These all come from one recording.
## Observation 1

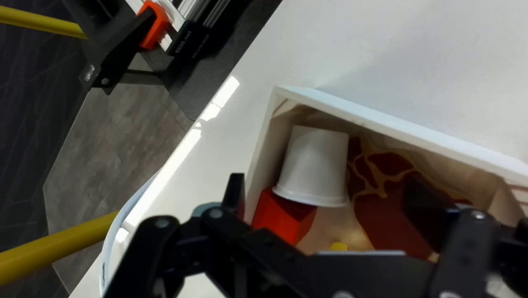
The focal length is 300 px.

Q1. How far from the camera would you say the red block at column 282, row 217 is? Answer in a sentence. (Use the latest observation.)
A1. I'd say 19.6 centimeters.

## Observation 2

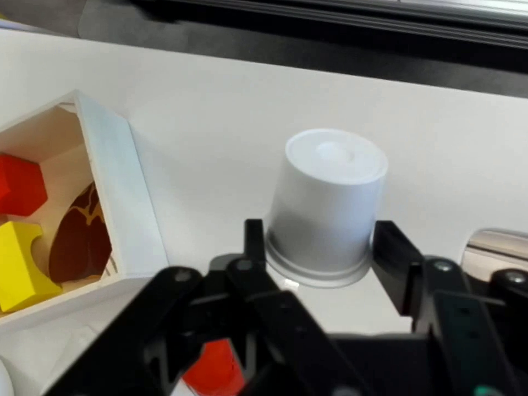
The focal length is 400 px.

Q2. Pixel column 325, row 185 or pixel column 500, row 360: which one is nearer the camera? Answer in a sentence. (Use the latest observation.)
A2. Pixel column 500, row 360 is in front.

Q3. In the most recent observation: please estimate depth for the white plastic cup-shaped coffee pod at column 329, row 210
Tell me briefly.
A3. Close to 14.0 centimeters.

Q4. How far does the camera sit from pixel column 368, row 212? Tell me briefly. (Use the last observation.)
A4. Roughly 14.5 centimeters.

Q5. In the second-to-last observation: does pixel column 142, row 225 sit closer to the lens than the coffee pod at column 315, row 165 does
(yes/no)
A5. Yes.

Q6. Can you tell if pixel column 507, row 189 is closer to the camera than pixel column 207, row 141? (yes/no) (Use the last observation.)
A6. Yes.

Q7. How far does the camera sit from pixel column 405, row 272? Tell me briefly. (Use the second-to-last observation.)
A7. Approximately 8.8 centimeters.

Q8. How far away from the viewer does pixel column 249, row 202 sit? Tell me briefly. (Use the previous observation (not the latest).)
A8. Estimated at 19.3 centimeters.

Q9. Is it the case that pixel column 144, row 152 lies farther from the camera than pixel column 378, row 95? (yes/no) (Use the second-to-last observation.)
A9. Yes.

